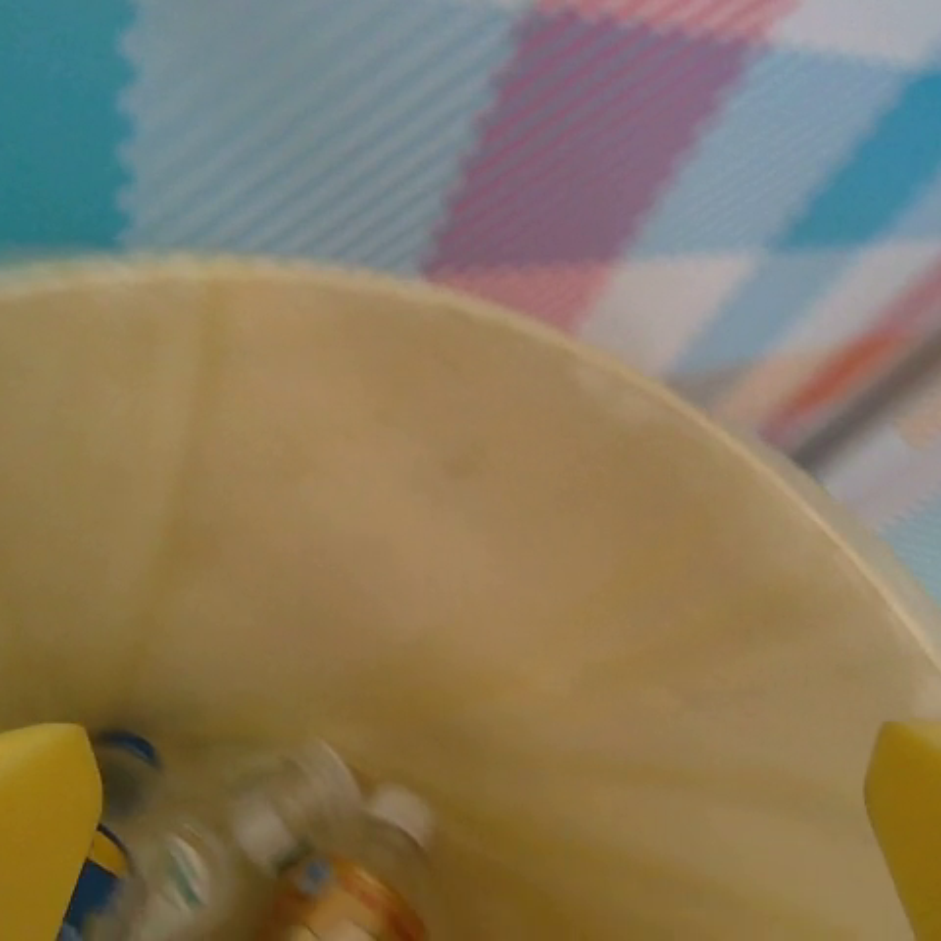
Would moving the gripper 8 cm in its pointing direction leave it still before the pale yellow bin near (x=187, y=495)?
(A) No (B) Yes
(B) Yes

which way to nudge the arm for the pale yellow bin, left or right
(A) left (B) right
(A) left

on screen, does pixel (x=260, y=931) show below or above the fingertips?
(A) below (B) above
(A) below

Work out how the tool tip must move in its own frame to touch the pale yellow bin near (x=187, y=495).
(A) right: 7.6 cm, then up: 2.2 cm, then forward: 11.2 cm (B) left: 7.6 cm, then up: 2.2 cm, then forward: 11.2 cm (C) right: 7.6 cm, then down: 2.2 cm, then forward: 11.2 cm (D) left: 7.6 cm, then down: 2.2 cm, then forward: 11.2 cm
(D) left: 7.6 cm, then down: 2.2 cm, then forward: 11.2 cm

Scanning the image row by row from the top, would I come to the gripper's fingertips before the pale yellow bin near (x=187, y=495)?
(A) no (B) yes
(A) no

